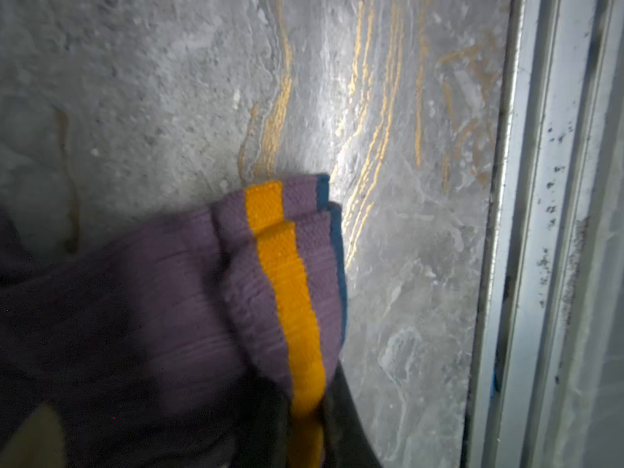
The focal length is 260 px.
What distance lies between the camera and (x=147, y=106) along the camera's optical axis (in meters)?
0.07

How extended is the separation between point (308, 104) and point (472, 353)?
0.14 m

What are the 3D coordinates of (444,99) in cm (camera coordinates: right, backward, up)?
(5.0, -9.8, 4.8)

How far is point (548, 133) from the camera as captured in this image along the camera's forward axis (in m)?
0.11

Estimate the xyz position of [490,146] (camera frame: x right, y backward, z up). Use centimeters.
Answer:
(7.4, -10.9, 3.5)

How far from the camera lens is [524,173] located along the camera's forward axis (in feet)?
0.38

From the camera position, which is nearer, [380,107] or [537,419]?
[380,107]

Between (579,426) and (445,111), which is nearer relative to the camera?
(445,111)

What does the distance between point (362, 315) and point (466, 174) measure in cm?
7.0

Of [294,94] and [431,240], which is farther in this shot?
[431,240]

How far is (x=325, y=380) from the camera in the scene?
75 millimetres

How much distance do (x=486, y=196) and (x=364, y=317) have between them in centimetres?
7.3

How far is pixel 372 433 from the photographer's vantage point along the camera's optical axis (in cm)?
12.9

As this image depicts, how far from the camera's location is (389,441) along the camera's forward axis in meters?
0.13

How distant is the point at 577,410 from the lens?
16.1 centimetres

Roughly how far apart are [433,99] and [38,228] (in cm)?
13.4

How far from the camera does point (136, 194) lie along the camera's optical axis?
3.07 inches

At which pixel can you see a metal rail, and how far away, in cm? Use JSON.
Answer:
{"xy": [548, 243], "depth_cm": 12.9}
